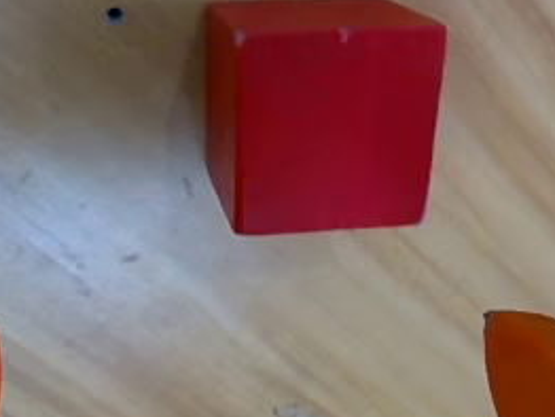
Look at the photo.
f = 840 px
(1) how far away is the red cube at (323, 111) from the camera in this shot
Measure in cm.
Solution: 16.1
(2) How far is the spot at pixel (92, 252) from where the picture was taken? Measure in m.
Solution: 0.204
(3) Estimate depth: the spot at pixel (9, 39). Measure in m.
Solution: 0.182
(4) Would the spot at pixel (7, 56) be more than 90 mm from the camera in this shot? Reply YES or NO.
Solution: YES
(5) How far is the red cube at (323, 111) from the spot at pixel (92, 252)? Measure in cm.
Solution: 7.5
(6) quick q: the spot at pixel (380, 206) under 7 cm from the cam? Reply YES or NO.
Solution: NO
